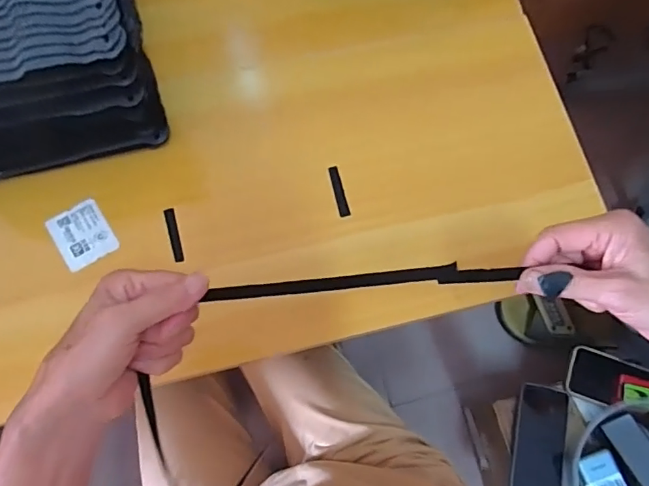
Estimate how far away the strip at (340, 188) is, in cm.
47.8
